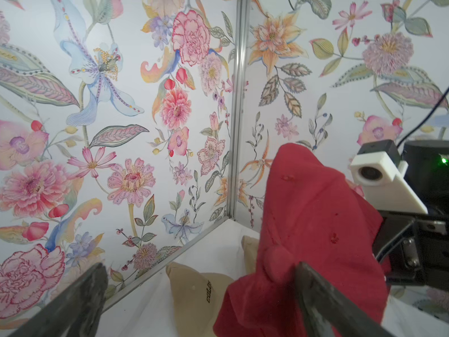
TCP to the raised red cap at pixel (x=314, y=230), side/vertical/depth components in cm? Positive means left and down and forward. (-7.1, 0.0, 2.7)
